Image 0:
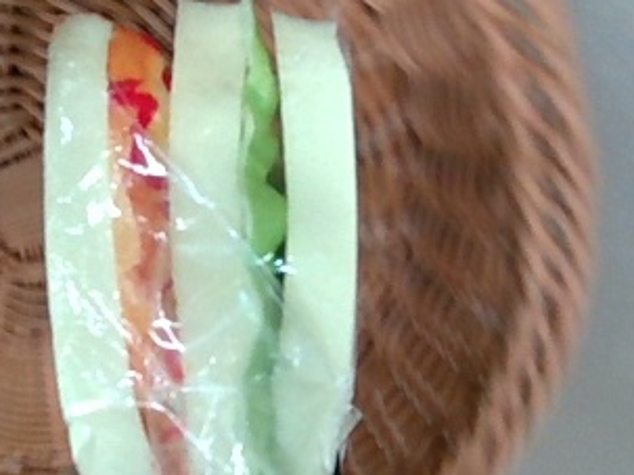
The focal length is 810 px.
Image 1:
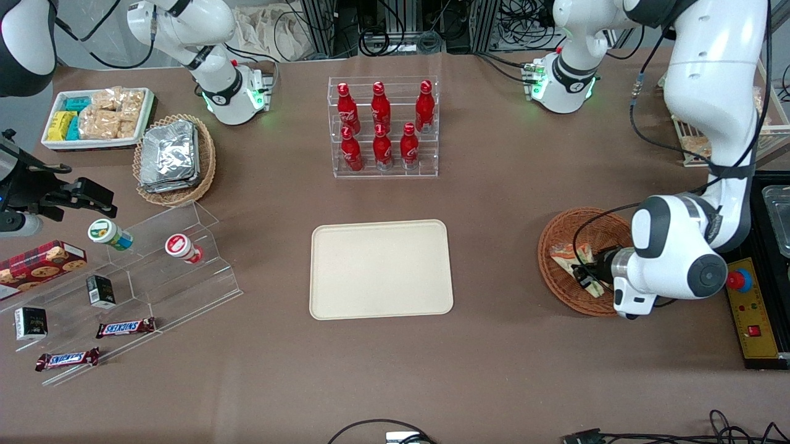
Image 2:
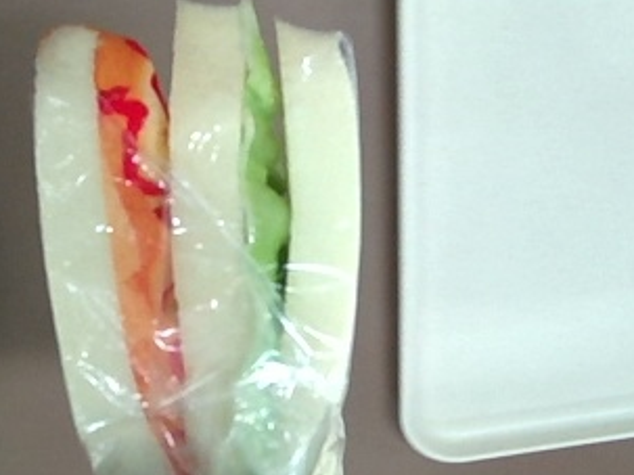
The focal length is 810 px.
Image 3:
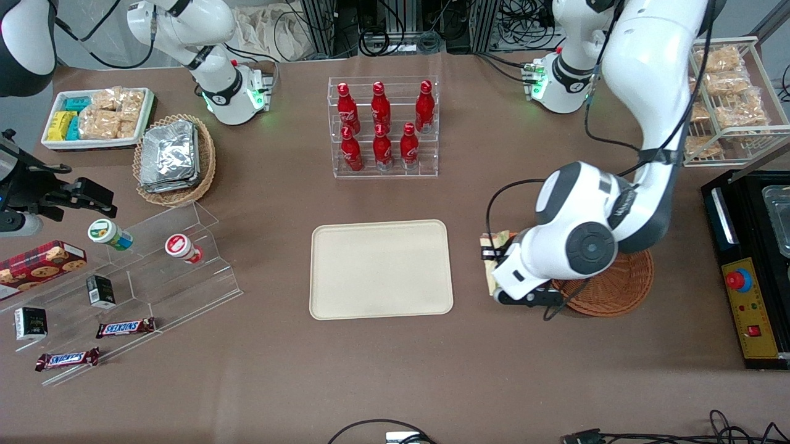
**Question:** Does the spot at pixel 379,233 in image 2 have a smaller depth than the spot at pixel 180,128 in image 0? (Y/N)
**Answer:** N.

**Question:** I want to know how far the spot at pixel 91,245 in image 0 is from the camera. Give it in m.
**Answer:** 0.123 metres.

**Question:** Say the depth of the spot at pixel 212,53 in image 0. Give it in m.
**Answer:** 0.131 metres.

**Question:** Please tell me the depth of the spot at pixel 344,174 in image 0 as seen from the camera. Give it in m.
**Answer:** 0.129 metres.

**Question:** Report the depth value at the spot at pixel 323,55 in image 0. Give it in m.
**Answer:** 0.135 metres.

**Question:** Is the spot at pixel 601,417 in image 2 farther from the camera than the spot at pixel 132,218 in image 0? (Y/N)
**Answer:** Y.

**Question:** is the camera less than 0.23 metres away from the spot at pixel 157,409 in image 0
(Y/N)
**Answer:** Y.

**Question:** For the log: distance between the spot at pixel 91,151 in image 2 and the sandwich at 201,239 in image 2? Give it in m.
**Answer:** 0.021 metres.

